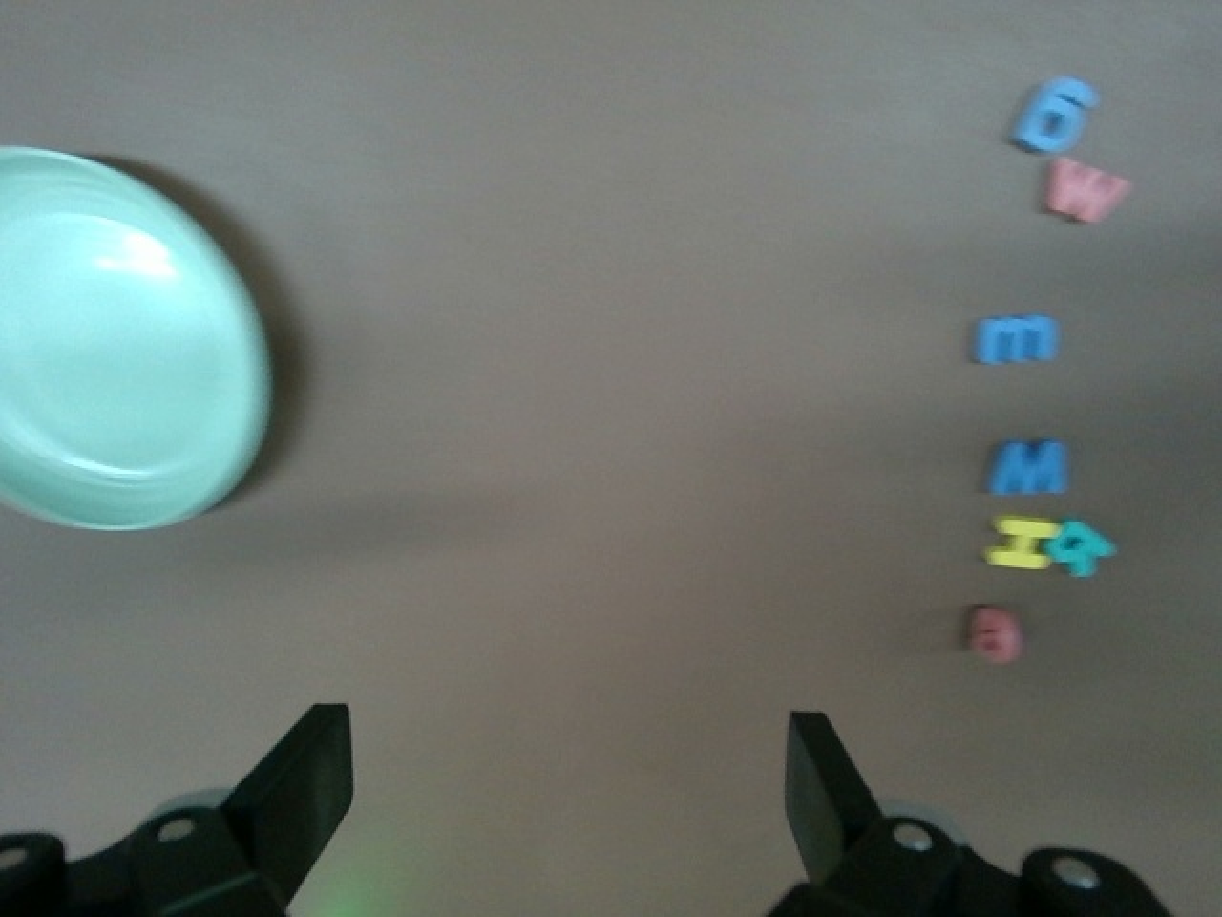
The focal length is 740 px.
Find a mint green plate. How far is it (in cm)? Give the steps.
Pixel: (134, 348)
Opposite edges: (135, 180), (135, 528)
Size in pixels = 528 − 180 = 348 px
Real size ≈ 18.5 cm
Distance from the camera = focal length × real size / size in pixels = 740 × 18.5 / 348 = 39.3 cm
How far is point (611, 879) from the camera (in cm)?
52.6
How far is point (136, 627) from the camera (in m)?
0.462
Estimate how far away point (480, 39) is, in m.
0.351
